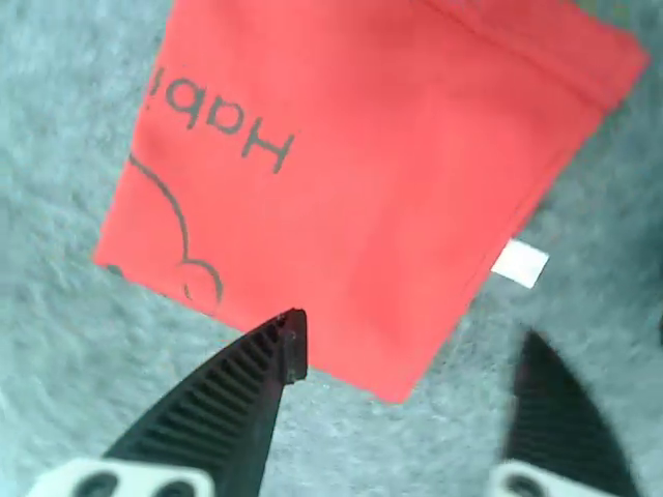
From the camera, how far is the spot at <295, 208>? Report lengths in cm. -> 20.2 centimeters
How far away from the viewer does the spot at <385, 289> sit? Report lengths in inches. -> 8.4 inches
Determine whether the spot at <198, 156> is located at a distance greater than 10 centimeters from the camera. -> yep
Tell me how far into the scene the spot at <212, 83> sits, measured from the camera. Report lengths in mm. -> 186 millimeters
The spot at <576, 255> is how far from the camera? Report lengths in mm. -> 204 millimeters
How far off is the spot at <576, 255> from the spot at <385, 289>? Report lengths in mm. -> 84 millimeters
